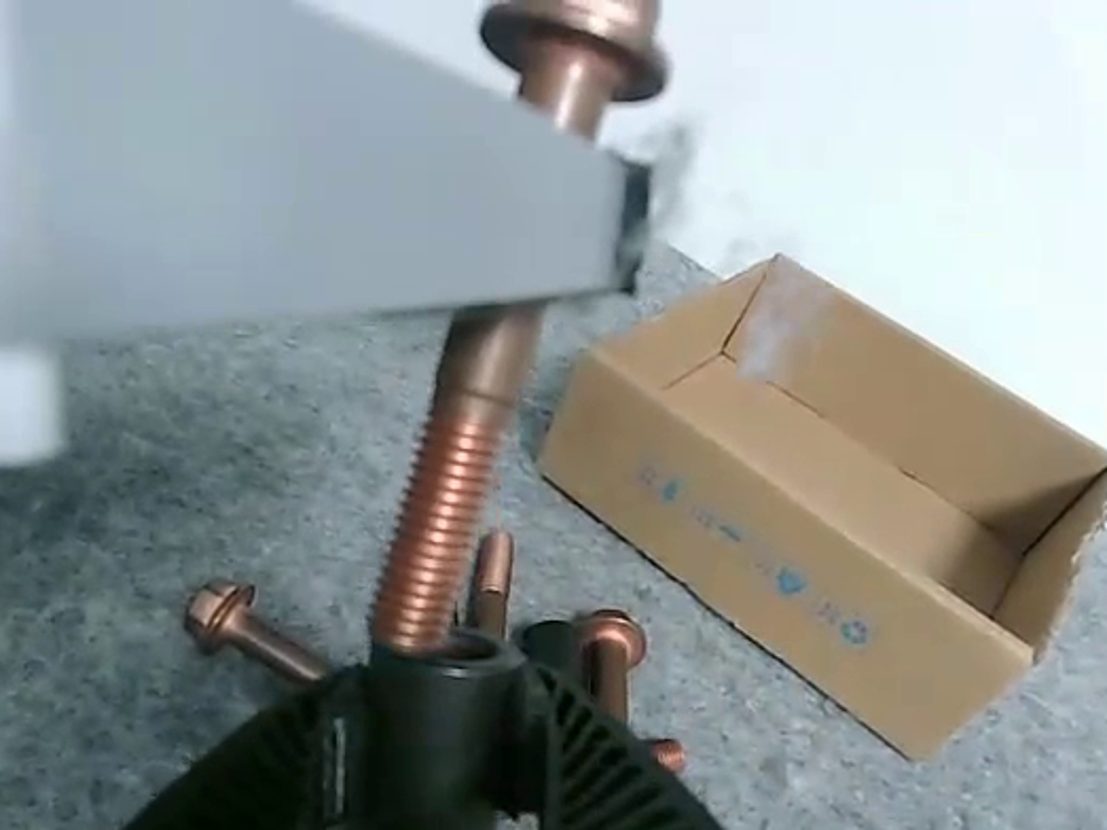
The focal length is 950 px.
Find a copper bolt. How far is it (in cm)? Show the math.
Position in the image: (219, 619)
Opposite edges: (189, 604), (308, 648)
Span in pixels = √((308 − 189)² + (648 − 604)²) = 127 px
Real span ≈ 3.1 cm
Distance from the camera = focal length × real span ÷ span in pixels = 950 × 3.1 ÷ 127 = 23.2 cm
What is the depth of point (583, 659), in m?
0.259
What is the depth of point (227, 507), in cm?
27.3
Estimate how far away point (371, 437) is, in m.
0.315
